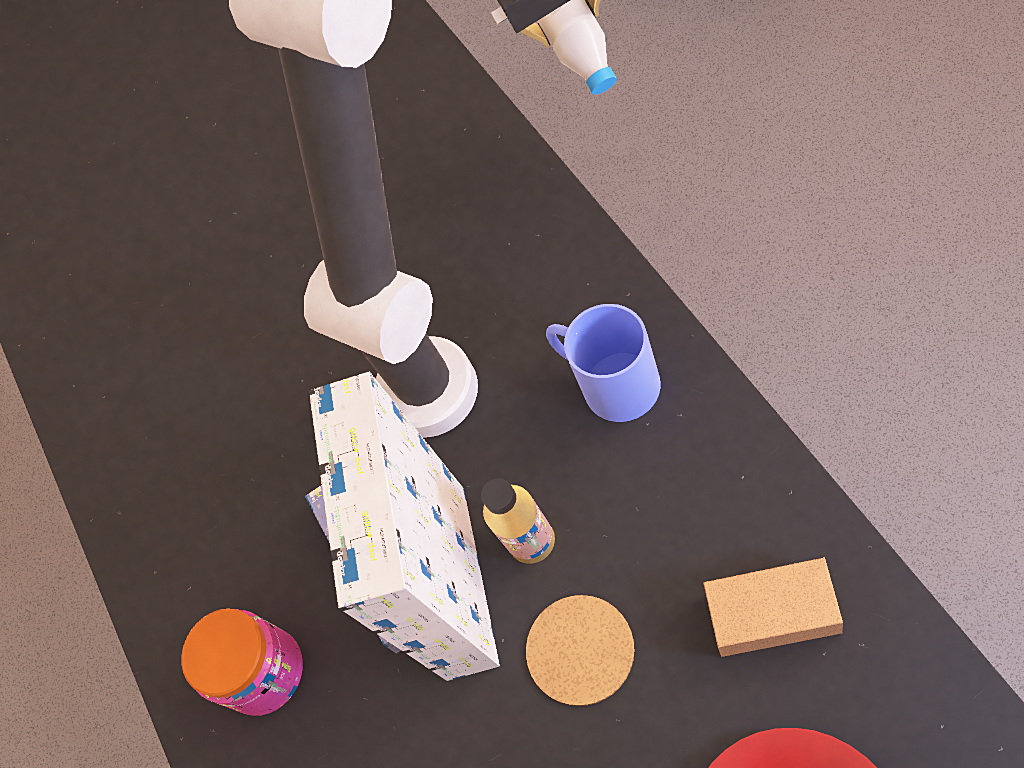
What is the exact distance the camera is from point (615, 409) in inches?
44.57

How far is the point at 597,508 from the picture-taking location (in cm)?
112.5

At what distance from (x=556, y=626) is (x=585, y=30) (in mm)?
612

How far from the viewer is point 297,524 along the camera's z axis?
1.20 m

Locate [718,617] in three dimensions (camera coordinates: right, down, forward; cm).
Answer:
(18.6, 21.1, 100.9)

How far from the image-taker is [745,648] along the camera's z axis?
3.333ft

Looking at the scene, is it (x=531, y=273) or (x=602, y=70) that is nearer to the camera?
(x=602, y=70)

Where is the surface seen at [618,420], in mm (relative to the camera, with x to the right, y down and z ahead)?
(110, 38, 1157)

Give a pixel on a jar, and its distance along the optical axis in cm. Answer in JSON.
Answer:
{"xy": [242, 662], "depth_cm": 104.2}

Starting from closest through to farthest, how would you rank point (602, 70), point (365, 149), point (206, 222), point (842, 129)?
point (365, 149) < point (602, 70) < point (206, 222) < point (842, 129)

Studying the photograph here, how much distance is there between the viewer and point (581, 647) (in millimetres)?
1064

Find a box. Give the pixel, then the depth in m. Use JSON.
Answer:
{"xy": [399, 531], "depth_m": 0.866}

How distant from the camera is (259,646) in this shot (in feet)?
3.43

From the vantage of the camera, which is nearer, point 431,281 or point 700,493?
point 700,493

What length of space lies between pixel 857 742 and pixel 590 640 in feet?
0.83

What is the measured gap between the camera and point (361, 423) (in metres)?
0.91

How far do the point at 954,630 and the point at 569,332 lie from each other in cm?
44.4

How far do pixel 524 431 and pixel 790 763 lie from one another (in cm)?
41.8

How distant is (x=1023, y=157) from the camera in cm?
210.3
